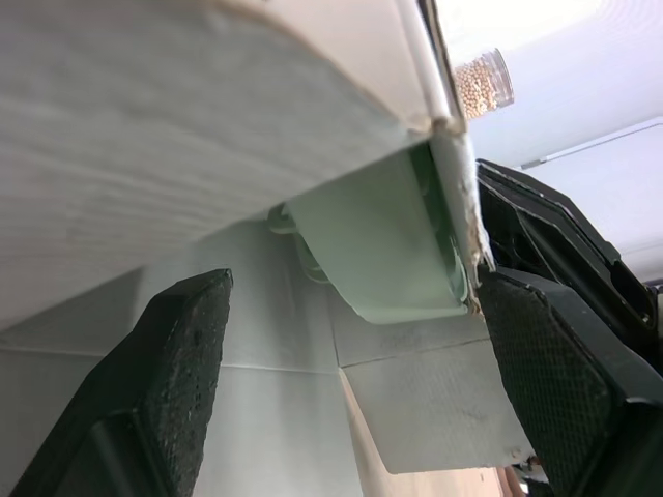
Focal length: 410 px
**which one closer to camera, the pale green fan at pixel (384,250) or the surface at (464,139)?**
the surface at (464,139)

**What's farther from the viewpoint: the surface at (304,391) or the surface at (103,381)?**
I'd go with the surface at (304,391).

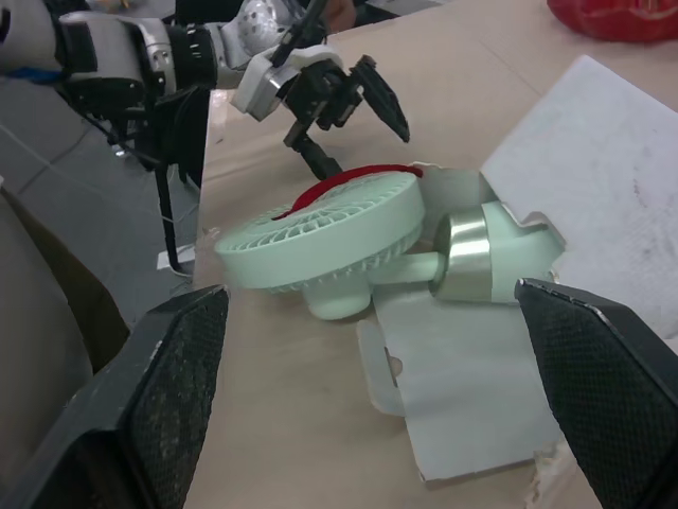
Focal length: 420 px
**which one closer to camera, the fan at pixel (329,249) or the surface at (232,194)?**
the fan at pixel (329,249)

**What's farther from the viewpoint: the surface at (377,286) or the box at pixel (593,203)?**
I'd go with the surface at (377,286).

